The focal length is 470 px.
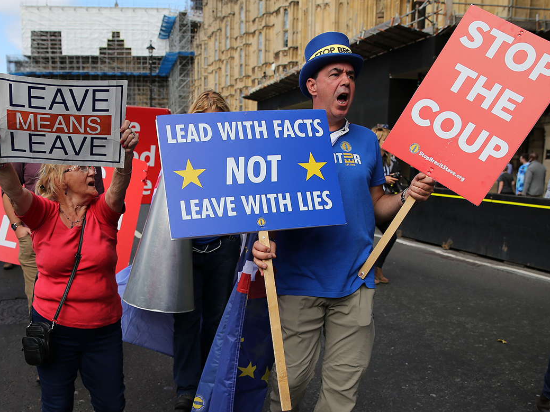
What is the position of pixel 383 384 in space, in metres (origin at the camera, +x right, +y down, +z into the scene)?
(0.79, 1.30, 3.42)

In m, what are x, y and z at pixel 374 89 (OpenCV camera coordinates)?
(3.18, -3.74, 15.01)

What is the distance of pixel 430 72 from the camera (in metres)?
2.45

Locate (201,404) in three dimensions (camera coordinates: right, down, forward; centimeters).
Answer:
(-37, 102, 240)

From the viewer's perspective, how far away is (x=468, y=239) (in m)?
8.02

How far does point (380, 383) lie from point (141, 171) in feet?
9.00

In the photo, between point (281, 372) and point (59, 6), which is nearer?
point (281, 372)

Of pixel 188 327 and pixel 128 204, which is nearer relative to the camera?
pixel 188 327

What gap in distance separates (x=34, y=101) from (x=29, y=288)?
7.92 feet

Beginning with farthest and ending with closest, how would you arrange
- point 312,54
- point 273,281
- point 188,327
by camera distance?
1. point 188,327
2. point 312,54
3. point 273,281

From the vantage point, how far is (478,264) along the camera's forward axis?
7.24m

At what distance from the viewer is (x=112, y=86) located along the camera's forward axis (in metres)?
2.08

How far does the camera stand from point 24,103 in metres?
2.04

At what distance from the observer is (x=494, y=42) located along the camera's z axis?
2375mm

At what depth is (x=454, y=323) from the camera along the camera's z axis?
15.3ft

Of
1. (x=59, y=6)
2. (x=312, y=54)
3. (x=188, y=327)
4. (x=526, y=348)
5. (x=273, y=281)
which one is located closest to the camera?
(x=273, y=281)

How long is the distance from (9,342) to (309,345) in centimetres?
320

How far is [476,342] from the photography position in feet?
13.8

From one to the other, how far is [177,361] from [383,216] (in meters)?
1.67

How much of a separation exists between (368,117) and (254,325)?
45.6ft

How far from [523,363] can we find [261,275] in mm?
2631

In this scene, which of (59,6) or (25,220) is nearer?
(25,220)

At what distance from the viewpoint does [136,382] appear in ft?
11.4
